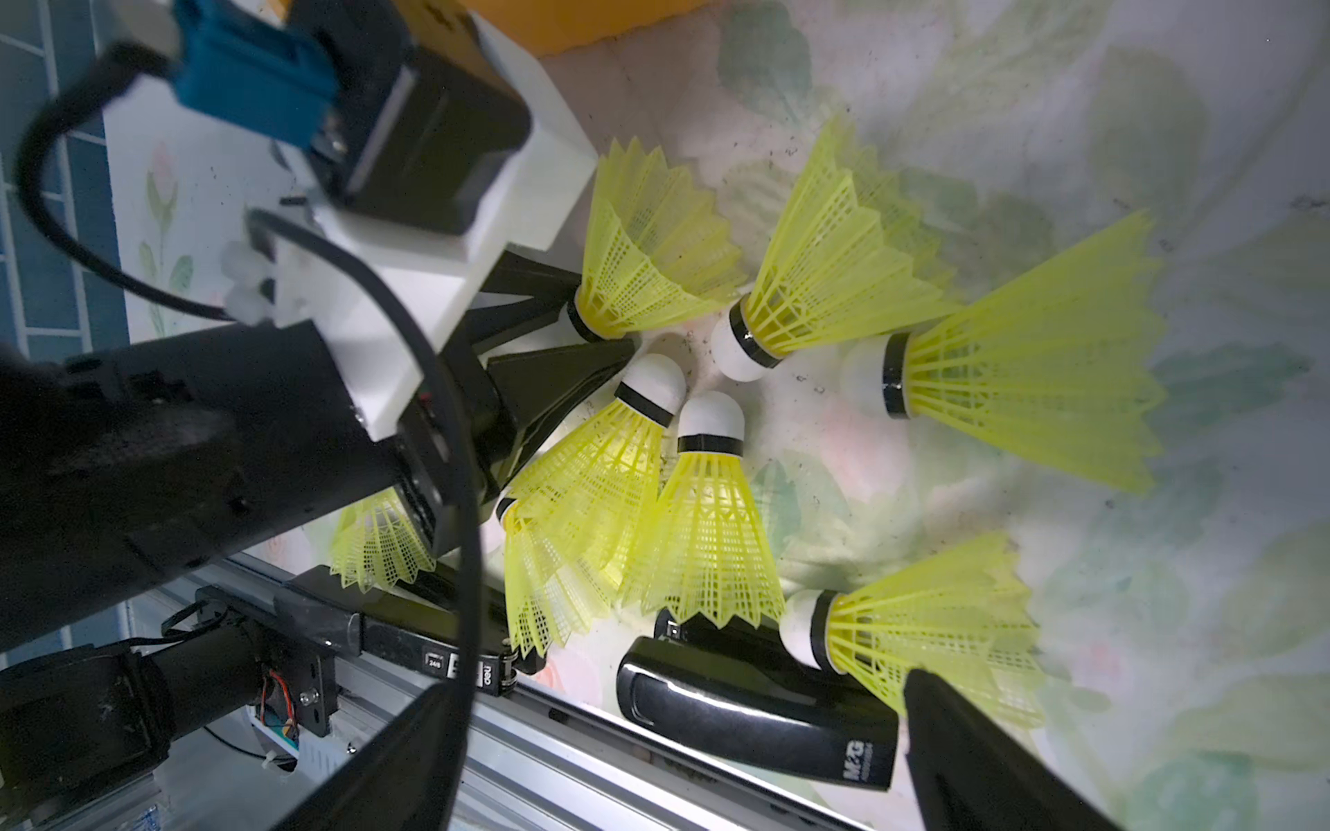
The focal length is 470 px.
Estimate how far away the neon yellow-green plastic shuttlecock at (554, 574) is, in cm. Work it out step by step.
Real size: about 3.9 cm
Edges: (505, 578), (595, 571)
Size in the image = sqrt((595 - 505)^2 + (578 - 571)^2) = 90 px
Depth = focal length * real size / size in the image = 470 * 3.9 / 90 = 20.4 cm
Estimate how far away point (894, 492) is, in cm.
17.4
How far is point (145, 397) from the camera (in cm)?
10.2
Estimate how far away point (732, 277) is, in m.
0.191
